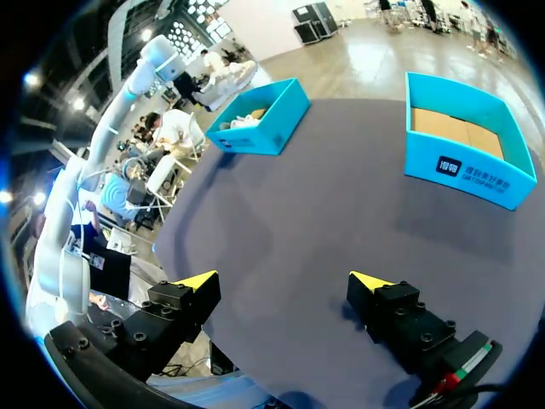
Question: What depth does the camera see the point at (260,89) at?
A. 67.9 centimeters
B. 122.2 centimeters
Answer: A

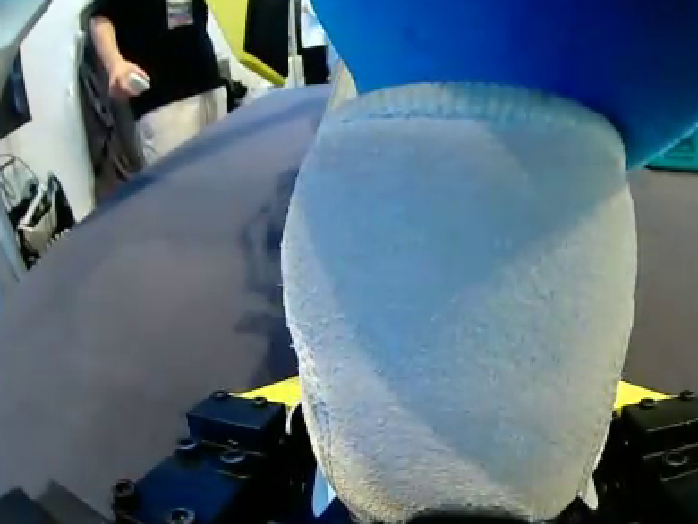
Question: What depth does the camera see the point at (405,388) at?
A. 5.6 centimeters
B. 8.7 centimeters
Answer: A

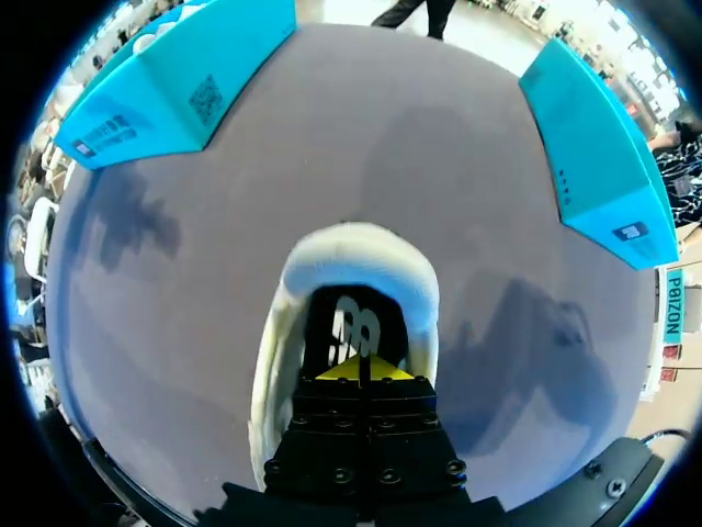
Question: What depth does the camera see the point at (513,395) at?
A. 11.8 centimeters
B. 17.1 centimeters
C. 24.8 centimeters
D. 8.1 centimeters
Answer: B

